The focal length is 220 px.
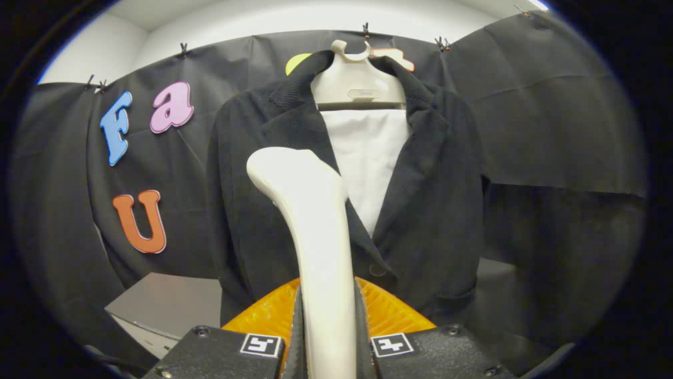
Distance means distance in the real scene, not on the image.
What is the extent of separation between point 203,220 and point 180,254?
0.654ft

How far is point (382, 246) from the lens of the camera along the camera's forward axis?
23.4cm

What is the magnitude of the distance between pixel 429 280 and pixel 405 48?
1.04 meters

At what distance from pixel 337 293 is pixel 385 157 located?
0.624 ft

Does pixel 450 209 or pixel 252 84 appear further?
pixel 252 84

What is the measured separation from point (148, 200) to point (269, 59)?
2.408 feet

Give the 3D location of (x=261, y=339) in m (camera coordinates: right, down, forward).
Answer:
(-0.029, 0.066, 0.059)

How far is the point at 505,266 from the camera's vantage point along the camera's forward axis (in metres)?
0.63

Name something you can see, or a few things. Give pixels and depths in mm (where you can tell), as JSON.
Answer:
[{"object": "black jacket", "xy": [433, 203], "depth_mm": 248}, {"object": "pale hanger", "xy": [358, 84]}, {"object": "white panel", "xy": [366, 150], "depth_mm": 248}, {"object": "garment steamer", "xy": [312, 230]}]

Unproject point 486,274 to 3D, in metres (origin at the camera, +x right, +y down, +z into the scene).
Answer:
(0.671, 0.427, 0.705)

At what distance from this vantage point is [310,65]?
0.816 feet

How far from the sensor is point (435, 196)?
0.815ft

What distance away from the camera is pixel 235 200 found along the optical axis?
0.22 meters

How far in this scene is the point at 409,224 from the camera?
0.793 feet

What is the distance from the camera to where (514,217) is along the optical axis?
2.036 feet

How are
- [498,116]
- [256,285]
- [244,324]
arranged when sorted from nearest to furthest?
[244,324], [256,285], [498,116]

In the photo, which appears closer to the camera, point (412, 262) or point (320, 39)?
point (412, 262)

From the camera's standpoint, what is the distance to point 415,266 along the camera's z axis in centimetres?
24.3
